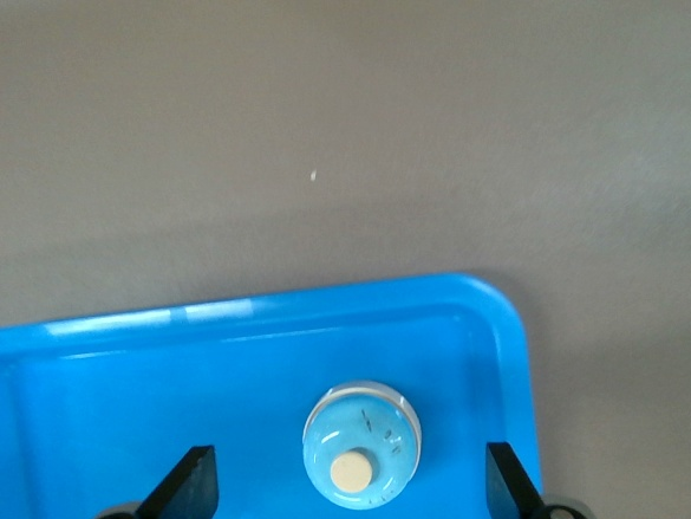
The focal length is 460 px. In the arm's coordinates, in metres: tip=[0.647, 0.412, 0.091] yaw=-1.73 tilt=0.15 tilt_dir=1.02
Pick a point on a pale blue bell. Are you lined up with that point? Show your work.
Pale blue bell: at (362, 446)
Where the gripper would land: (378, 393)
Error right in the picture ≈ -0.006 m
Error up in the picture ≈ -0.020 m
Picture right, in the arm's axes = (cos(yaw), sin(yaw)) = (cos(-1.73), sin(-1.73)) = (-0.159, -0.987)
Picture up, in the arm's axes = (-sin(yaw), cos(yaw)) = (0.987, -0.159)
Move = error right × picture right + error up × picture up = -0.006 × (-0.159, -0.987) + (-0.020) × (0.987, -0.159) = (-0.019, 0.009) m
Target = tip + move = (0.647, 0.412) + (-0.019, 0.009) = (0.628, 0.421) m
Length of the move = √((-0.019)² + 0.009²) = 0.021 m
Lined up (within 0.02 m)? 0.021 ≥ 0.02, so no
